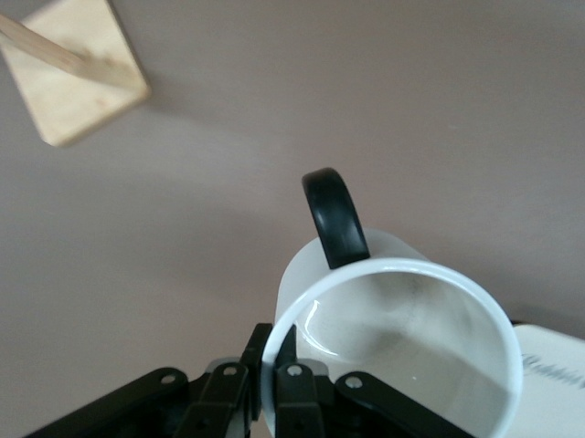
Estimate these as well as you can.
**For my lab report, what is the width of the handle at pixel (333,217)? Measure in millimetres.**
16

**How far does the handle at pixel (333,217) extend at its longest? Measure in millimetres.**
38

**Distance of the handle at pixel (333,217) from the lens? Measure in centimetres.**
13.2

